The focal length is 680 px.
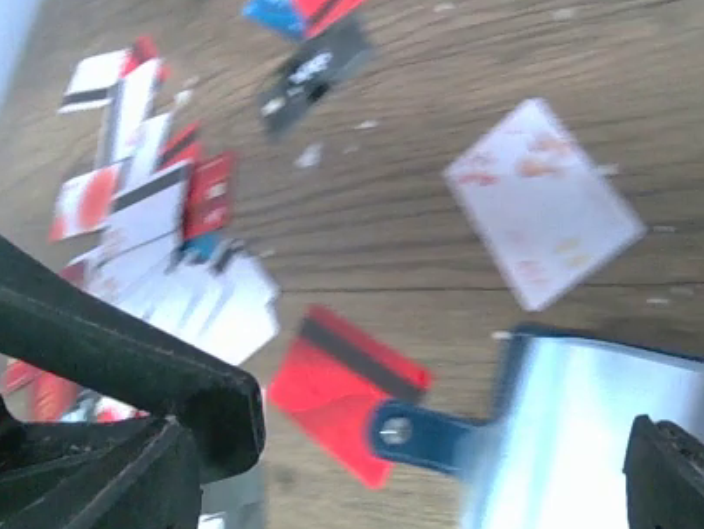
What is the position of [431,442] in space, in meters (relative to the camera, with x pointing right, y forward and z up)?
(0.029, 0.248, -0.064)

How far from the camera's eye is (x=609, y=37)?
28.2 centimetres

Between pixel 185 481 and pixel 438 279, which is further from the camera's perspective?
pixel 438 279

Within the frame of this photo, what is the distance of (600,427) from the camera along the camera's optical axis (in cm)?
21.6

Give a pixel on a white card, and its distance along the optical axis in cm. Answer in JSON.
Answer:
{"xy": [543, 200], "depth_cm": 28.0}

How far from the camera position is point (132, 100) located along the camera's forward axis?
54.8 cm

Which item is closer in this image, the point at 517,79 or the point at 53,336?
the point at 53,336

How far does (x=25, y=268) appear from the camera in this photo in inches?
4.21

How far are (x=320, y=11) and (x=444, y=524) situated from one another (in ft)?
1.01

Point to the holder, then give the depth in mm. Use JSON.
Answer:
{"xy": [595, 479], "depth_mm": 214}

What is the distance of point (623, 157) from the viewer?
262 mm

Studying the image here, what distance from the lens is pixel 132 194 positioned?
1.618ft

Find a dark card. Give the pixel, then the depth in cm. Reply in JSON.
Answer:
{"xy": [313, 79], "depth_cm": 40.6}

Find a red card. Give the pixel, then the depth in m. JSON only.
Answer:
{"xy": [343, 383], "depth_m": 0.319}

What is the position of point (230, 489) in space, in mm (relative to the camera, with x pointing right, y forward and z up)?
(-59, 345, -110)

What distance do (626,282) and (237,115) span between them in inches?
11.29

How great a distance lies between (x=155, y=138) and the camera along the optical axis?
1.659 ft

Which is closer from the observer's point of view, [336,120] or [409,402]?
[409,402]

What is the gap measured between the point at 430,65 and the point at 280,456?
0.21 metres

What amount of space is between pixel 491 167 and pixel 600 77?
0.200ft

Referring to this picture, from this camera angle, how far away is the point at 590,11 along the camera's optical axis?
29.2 centimetres
